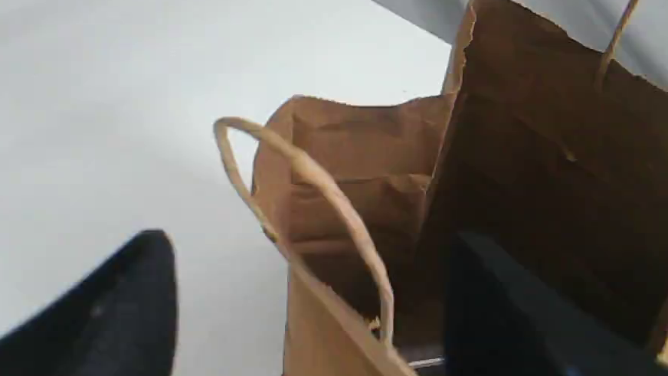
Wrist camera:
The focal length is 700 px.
how far is the point at (114, 154) from the point at (487, 18) in real life
(in inches)
Answer:
15.1 inches
The point at (129, 47) closer than 39 inches to the lens? Return a boolean.
Answer:
true
How far is the point at (197, 138) from me, looking through this camera (inches)?
Answer:
24.9 inches
I want the one farther from the camera, the point at (114, 154) or the point at (278, 312).
Answer:
the point at (114, 154)
